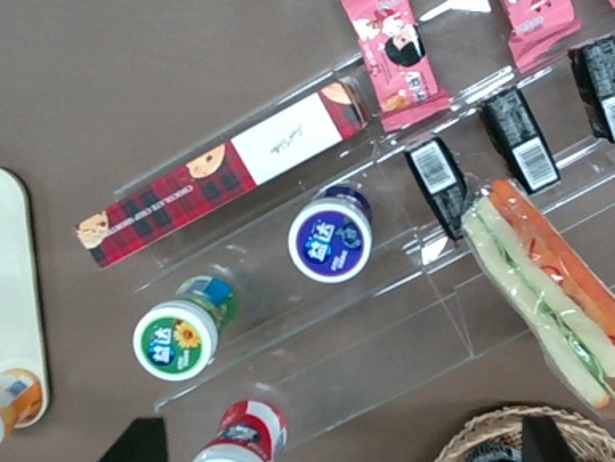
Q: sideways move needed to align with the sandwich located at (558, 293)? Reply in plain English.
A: 10.9 cm to the right to line up with the sandwich located at (558, 293).
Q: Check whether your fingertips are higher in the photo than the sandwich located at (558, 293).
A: No.
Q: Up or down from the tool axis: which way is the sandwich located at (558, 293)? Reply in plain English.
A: In the end effector's frame, the vertical direction toward the sandwich located at (558, 293) is down.
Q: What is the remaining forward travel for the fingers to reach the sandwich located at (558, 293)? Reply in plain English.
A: Roughly 20.7 cm ahead of the tips.
